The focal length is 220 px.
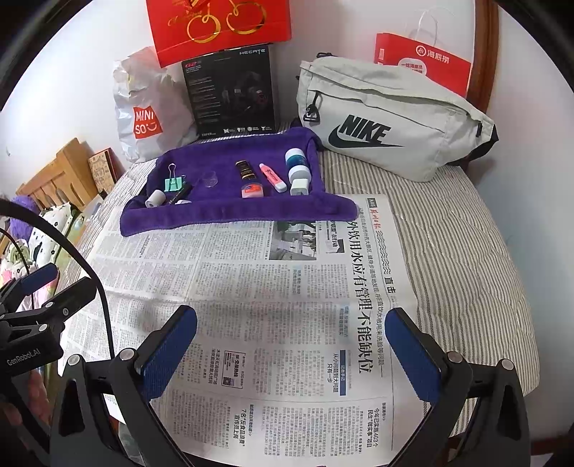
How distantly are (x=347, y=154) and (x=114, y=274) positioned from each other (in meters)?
0.482

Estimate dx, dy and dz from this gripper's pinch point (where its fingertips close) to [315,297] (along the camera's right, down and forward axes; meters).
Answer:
(0.026, 0.023, 0.112)

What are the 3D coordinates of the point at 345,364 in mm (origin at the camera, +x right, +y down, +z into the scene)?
(55, 121, 197)

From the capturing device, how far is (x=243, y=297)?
0.247m

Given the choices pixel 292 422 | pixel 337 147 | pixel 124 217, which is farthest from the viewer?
pixel 337 147

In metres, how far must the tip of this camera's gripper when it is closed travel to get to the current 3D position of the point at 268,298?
0.120

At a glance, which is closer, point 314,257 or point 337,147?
point 314,257

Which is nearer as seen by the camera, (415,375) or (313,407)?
(415,375)

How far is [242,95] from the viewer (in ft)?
1.369

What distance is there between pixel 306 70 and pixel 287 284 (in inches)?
15.83

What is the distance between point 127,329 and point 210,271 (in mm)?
147

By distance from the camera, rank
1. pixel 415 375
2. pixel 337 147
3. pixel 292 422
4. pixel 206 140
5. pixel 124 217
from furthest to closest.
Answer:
pixel 206 140 > pixel 337 147 > pixel 124 217 > pixel 292 422 > pixel 415 375

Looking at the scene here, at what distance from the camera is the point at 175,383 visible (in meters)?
0.183

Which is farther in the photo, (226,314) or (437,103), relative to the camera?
(437,103)

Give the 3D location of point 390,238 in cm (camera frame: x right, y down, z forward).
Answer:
(13.6, -0.8, 28.2)

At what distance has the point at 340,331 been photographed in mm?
217

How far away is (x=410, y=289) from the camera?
237mm

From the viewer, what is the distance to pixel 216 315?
23.2 cm

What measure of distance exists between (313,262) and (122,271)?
0.300 meters

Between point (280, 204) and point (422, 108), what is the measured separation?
30.2cm

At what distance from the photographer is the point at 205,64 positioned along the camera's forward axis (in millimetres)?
345

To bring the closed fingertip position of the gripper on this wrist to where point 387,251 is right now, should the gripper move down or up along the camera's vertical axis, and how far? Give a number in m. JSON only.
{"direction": "up", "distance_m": 0.027}

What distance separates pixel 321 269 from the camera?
26.6 centimetres

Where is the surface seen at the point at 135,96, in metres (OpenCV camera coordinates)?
(-0.336, -0.320, 0.304)

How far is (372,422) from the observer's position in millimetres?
155

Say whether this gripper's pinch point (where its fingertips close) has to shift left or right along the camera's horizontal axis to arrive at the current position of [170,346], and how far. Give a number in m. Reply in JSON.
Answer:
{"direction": "left", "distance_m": 0.052}

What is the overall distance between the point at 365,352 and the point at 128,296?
0.315 meters
